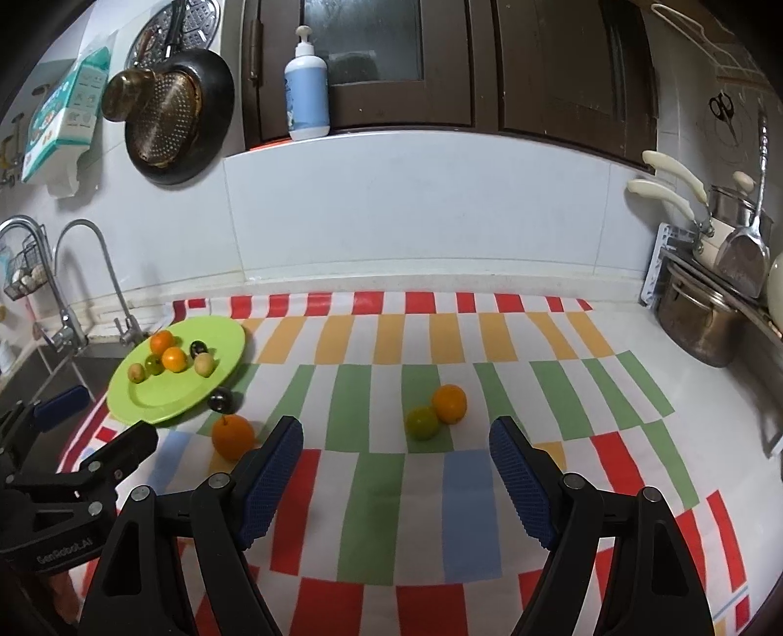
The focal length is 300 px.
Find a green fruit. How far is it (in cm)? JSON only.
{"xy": [422, 424], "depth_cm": 23.6}
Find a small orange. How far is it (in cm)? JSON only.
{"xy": [175, 361], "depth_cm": 30.0}
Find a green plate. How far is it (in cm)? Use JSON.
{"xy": [164, 396], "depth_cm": 27.4}
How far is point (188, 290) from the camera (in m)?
0.436
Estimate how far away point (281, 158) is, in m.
0.340
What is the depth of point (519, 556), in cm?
15.1
